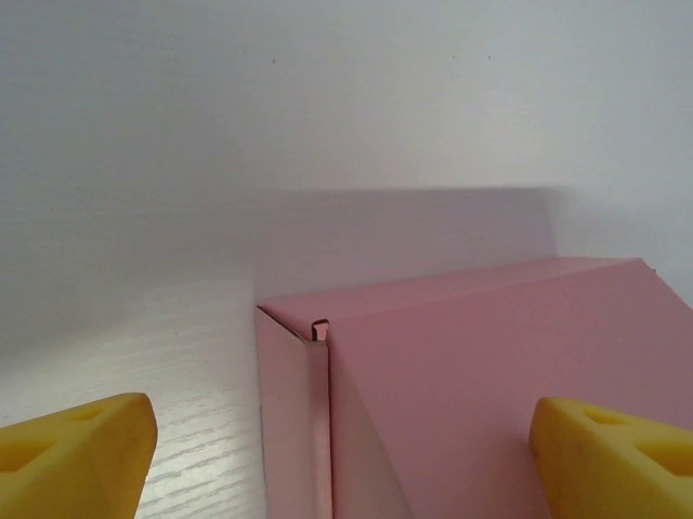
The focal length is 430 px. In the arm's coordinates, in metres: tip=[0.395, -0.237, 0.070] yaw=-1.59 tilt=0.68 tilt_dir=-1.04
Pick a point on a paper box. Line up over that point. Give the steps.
Paper box: pixel (403, 388)
Where the gripper would land: (351, 416)
Offset right in the picture ≈ 0.012 m
Offset up in the picture ≈ 0.004 m
Picture right, in the arm's axes = (cos(yaw), sin(yaw)) = (cos(-1.59), sin(-1.59)) = (-0.019, -1.000)
Picture up, in the arm's axes = (-sin(yaw), cos(yaw)) = (1.000, -0.019)
Move = offset right · picture right + offset up · picture up = 0.012 · (-0.019, -1.000) + 0.004 · (1.000, -0.019) = (0.004, -0.012) m
Target = tip + move = (0.395, -0.237) + (0.004, -0.012) = (0.399, -0.249) m
Length of the move = √(0.004² + (-0.012)²) = 0.013 m
Lined up already (within 0.02 m)? 0.013 < 0.02, so yes
